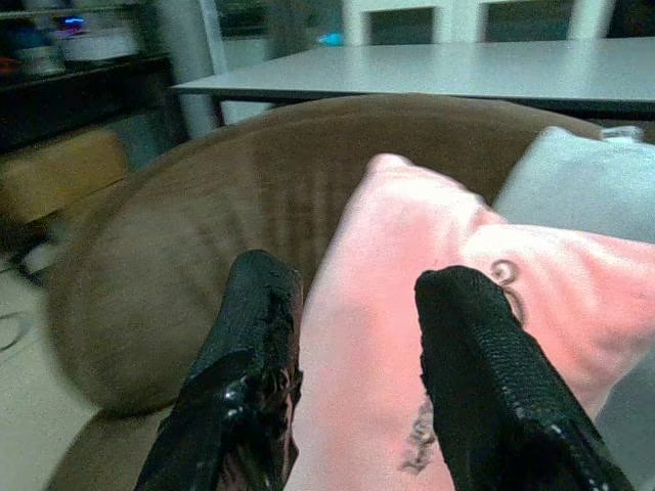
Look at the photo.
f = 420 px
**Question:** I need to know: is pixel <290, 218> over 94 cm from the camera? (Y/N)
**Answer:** N

